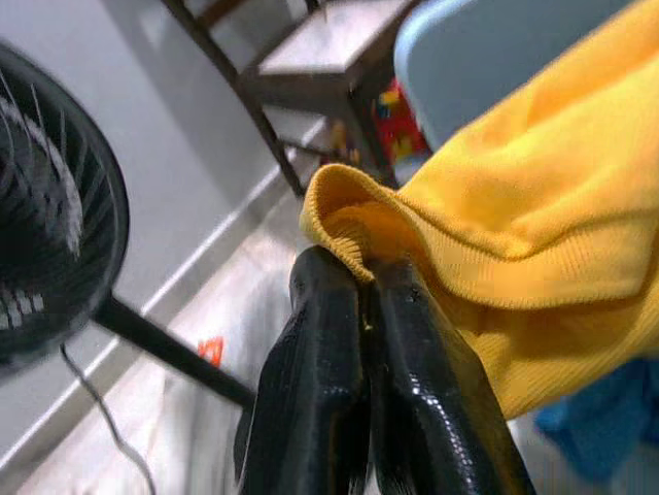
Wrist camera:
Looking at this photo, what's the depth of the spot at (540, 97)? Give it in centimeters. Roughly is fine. 13
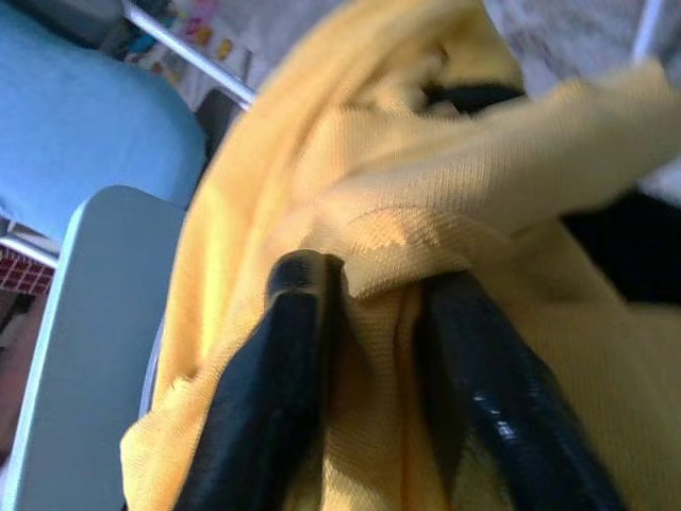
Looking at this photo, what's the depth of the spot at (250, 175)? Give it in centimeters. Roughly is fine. 18
